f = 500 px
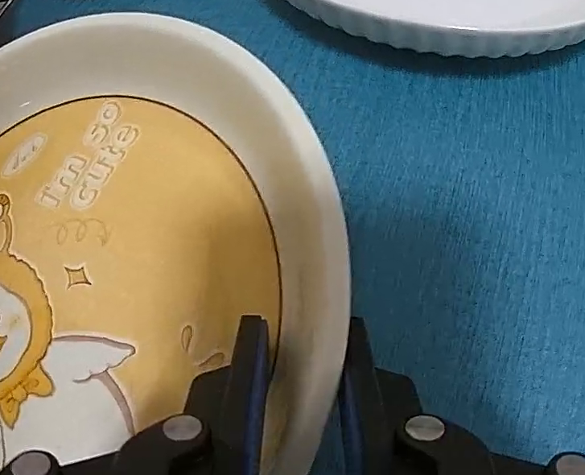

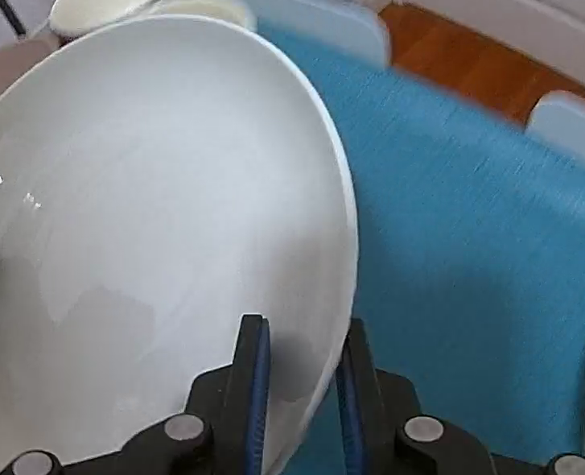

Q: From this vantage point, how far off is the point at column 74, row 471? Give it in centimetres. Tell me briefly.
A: 7.3 centimetres, roughly.
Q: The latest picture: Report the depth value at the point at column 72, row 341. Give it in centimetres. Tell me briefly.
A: The depth is 15.9 centimetres.
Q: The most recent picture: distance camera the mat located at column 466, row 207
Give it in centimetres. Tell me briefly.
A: 25.4 centimetres, roughly.
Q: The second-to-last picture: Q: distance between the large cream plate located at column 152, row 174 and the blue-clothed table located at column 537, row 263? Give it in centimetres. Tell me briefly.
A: Around 12.0 centimetres.
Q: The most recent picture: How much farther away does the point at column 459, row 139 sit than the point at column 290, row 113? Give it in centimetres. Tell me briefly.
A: Around 13.6 centimetres deeper.
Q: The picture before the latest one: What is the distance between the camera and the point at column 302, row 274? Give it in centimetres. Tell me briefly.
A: Its depth is about 11.6 centimetres.
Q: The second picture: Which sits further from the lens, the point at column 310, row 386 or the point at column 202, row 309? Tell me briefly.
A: It's the point at column 202, row 309.
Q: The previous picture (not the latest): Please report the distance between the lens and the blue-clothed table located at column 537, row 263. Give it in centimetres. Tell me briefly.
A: It's roughly 13.0 centimetres from the lens.
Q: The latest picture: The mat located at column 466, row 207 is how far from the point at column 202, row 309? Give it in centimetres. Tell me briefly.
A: It's about 16.5 centimetres.
